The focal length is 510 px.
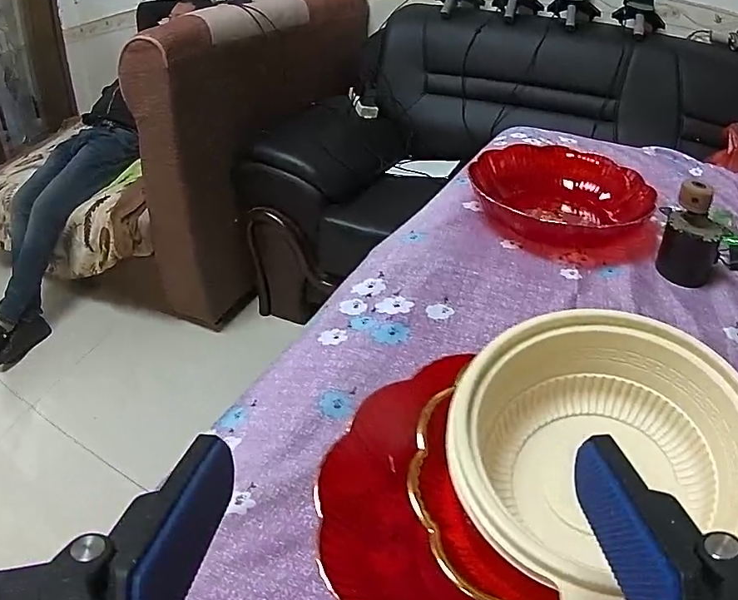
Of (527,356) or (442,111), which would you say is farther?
(442,111)

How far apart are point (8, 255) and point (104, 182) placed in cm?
105.9

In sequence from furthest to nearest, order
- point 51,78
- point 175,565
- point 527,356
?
point 51,78 > point 527,356 > point 175,565

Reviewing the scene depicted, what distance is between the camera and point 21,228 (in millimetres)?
1539

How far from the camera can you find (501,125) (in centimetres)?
145.1

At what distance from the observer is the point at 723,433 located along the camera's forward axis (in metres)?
0.186

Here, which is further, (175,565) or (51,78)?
(51,78)

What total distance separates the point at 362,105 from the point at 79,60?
224.9 cm

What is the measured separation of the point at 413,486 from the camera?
0.671ft

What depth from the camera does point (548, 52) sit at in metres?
1.344

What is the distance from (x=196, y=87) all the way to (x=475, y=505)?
49.79 inches

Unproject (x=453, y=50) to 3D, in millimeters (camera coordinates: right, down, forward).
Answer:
(258, -792, 1472)

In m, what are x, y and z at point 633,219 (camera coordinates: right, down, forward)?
(0.272, -0.084, 0.476)

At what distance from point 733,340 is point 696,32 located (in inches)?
59.18

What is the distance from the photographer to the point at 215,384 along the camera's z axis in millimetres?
1426

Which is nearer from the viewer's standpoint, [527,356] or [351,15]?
[527,356]

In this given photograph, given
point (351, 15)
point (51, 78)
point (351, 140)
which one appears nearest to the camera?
point (351, 140)

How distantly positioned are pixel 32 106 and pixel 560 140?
310.5cm

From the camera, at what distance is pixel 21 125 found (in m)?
2.451

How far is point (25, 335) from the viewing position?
61.71 inches

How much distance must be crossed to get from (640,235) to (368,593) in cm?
43.2

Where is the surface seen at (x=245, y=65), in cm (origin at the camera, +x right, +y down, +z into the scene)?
(-35.0, -64.4, 128.2)

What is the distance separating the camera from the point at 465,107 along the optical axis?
59.19 inches
